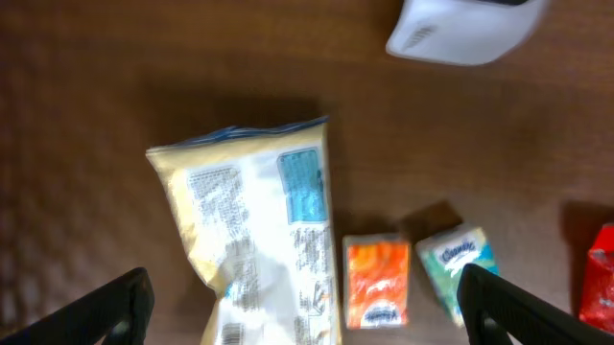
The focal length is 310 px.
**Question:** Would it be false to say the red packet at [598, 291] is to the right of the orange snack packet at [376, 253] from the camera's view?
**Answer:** No

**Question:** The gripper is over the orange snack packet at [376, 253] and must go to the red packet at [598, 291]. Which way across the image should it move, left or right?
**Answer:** Right

